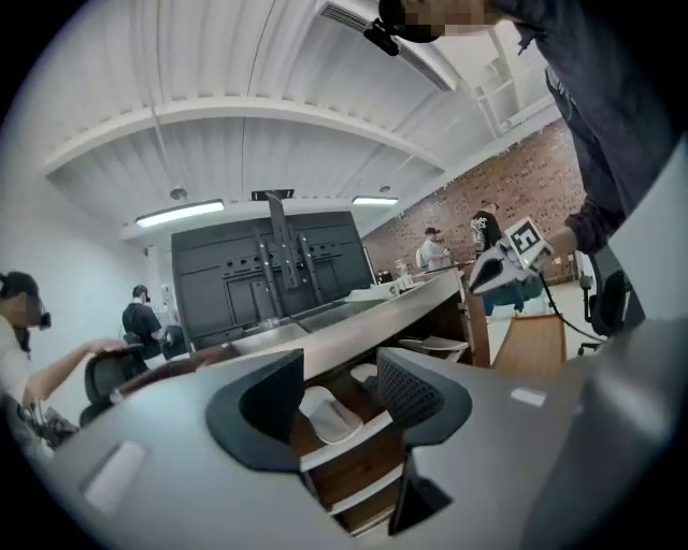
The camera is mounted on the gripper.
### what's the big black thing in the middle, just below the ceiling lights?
back of a large screen

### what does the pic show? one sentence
A fisheye view from a gripper in a white-ceilinged room with several people, a large screen seen from behind and a brick wall.

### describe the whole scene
Fisheye wrist view with two dark gripper jaws at the bottom, over a wooden surface with white items on it. Behind them is the back of a large black screen on a stand, in a room with a white ribbed ceiling and a brick wall on the right. Several people are around, and the one at upper right has a handheld gripper with a black and white marker on it.

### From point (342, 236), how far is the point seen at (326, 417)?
1007mm

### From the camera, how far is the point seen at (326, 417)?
358mm

